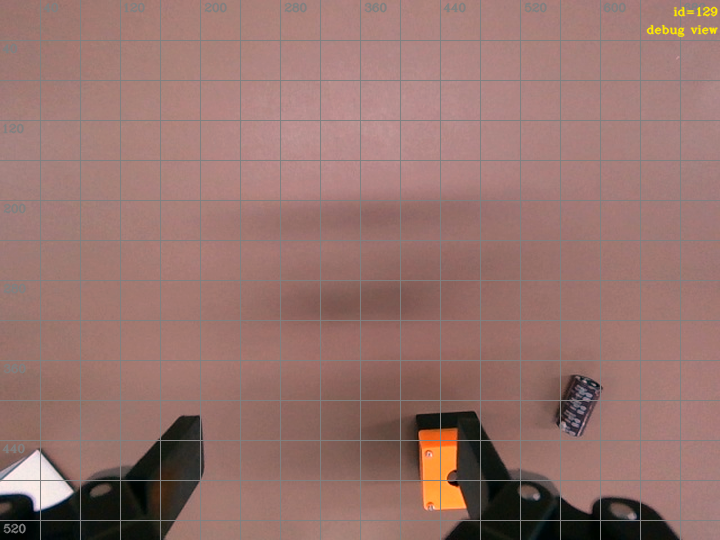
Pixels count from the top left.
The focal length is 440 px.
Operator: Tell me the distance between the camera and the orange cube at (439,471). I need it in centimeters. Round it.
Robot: 46cm.
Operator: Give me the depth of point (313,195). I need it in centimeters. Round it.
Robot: 45cm.
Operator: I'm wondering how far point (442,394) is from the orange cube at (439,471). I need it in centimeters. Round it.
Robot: 8cm.
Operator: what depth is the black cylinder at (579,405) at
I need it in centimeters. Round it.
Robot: 48cm.
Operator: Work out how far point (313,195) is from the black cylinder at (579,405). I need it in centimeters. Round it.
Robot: 37cm.
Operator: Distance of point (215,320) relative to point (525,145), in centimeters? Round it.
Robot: 38cm.
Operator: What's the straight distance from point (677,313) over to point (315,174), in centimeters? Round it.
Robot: 42cm.
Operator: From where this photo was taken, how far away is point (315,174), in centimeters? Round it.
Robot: 44cm.
